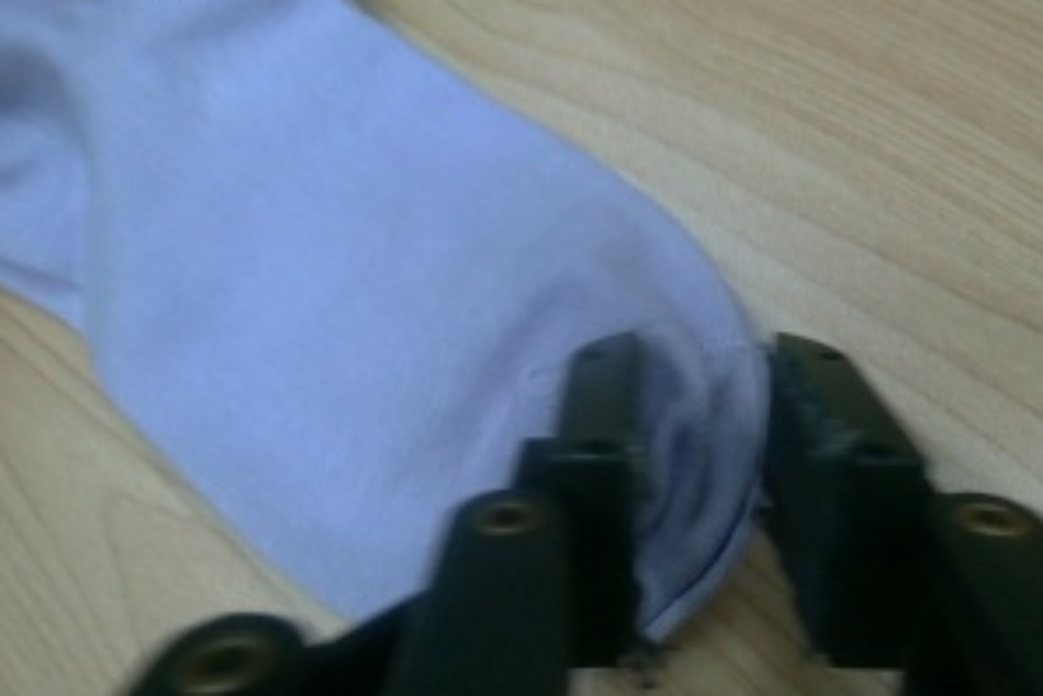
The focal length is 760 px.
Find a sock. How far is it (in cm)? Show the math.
Position in the image: (334, 257)
Edges: (173, 455), (468, 86)
Apparent size = √((468 − 173)² + (455 − 86)²) = 472 px
Actual size ≈ 8.1 cm
Depth = focal length × actual size ÷ apparent size = 760 × 8.1 ÷ 472 = 13.0 cm
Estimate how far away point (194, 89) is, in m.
0.138
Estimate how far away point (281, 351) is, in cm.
11.7
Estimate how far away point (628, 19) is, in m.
0.163
